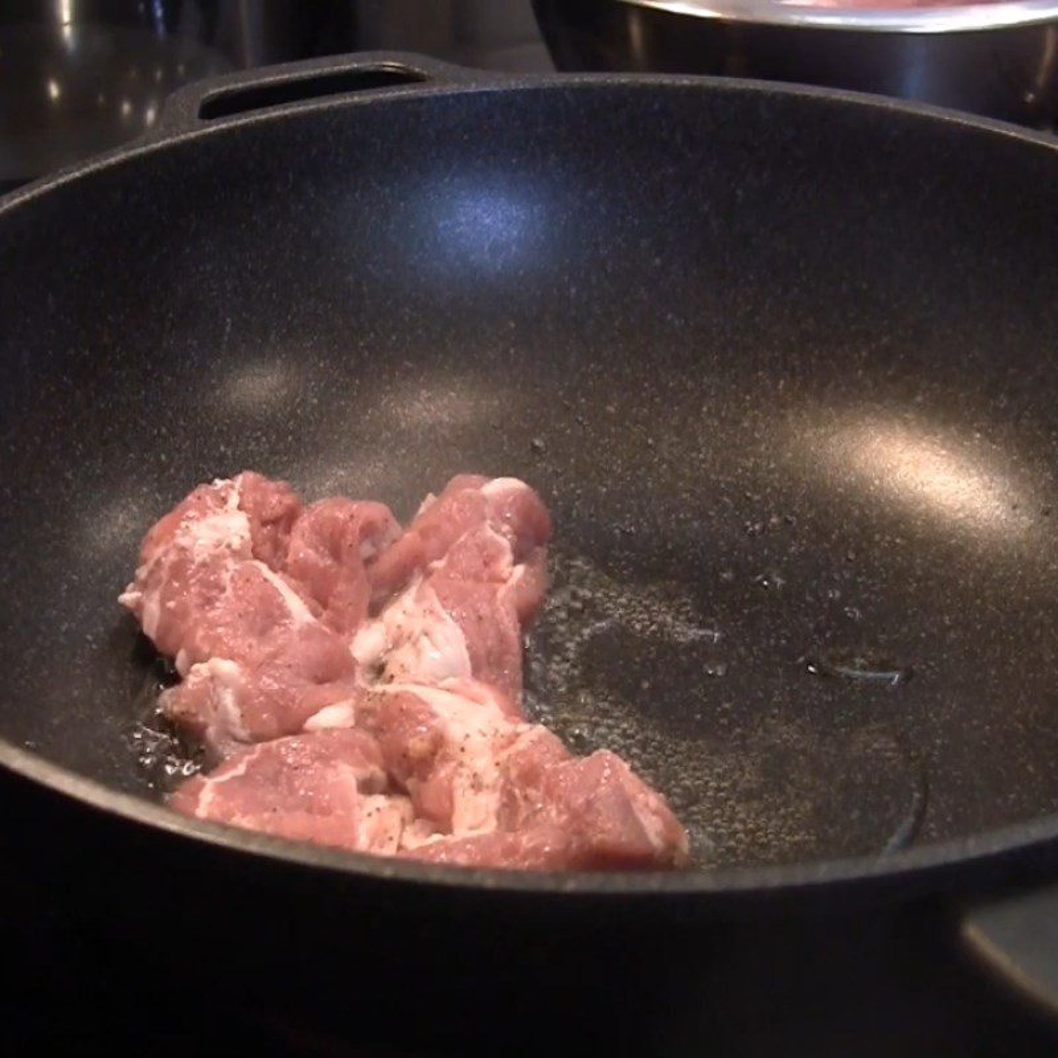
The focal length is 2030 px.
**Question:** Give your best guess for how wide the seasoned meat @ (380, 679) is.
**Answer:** 115 mm

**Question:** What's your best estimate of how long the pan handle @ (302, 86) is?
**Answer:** 108 mm

